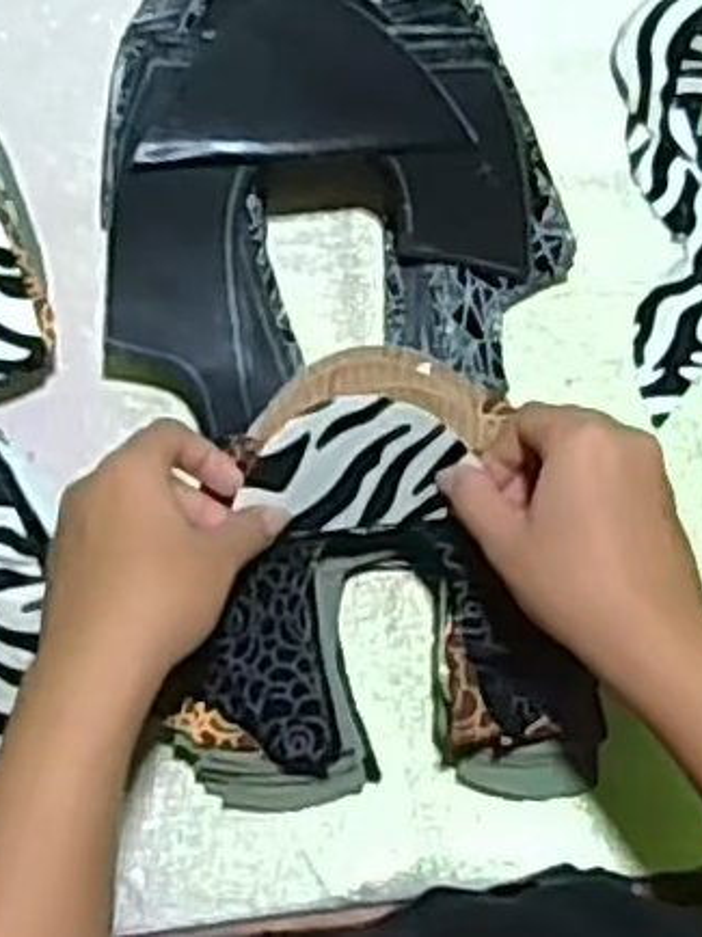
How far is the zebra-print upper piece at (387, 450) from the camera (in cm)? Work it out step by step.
Edge pixels: (233, 441), (492, 441)
Real size ~ 10.2 cm
Size in pixels = 492 - 233 = 259 px
Focal length ~ 1380 px
Depth = focal length * real size / size in pixels = 1380 * 10.2 / 259 = 54.3 cm
